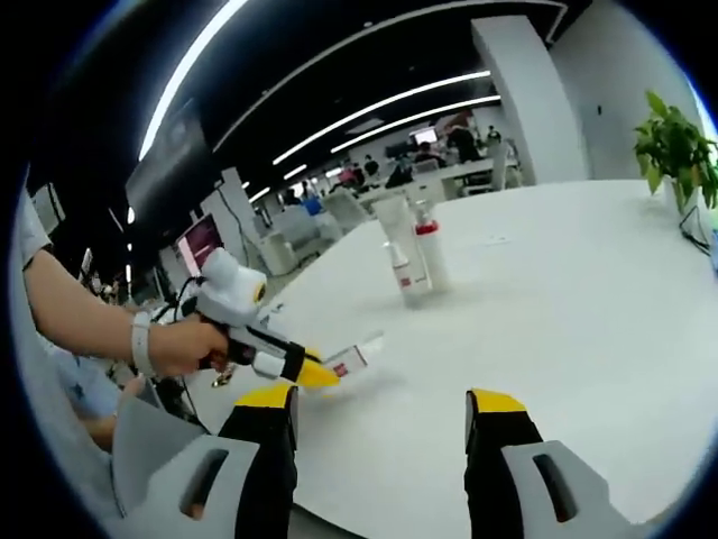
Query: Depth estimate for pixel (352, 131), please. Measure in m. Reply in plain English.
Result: Pixel (352, 131) appears at a camera distance of 4.84 meters.
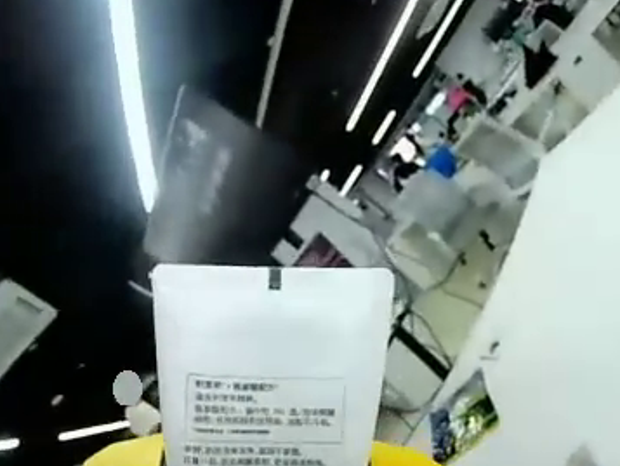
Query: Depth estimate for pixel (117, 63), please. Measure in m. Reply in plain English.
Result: Pixel (117, 63) appears at a camera distance of 1.65 meters.
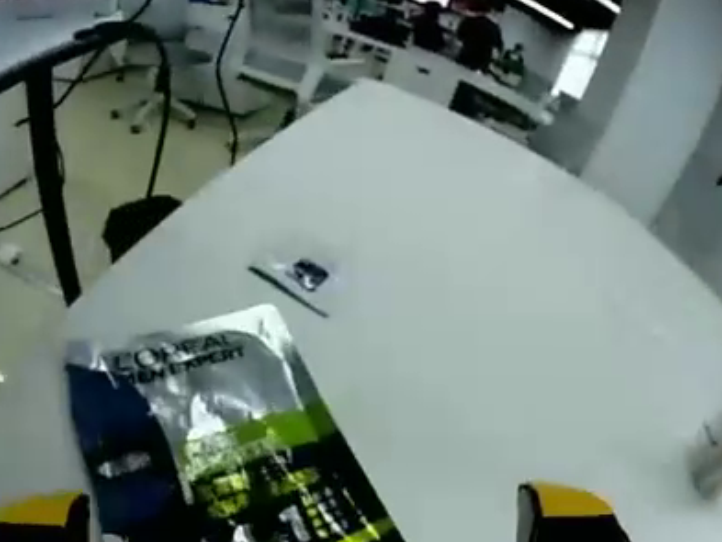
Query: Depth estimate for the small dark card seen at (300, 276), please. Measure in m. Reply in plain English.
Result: The small dark card seen at (300, 276) appears at a camera distance of 0.25 meters.
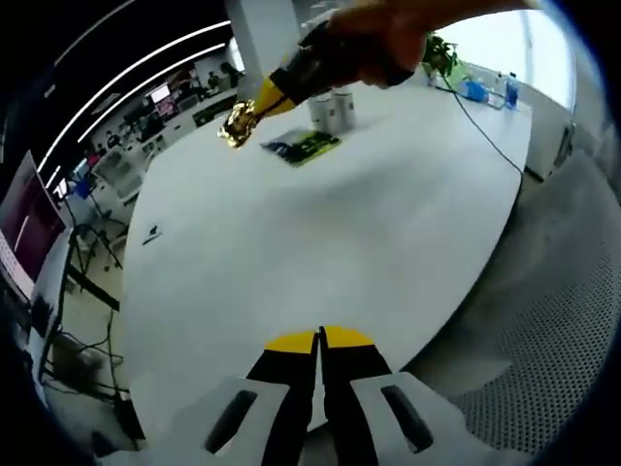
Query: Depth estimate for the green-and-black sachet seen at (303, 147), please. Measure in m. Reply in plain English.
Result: The green-and-black sachet seen at (303, 147) appears at a camera distance of 0.38 meters.
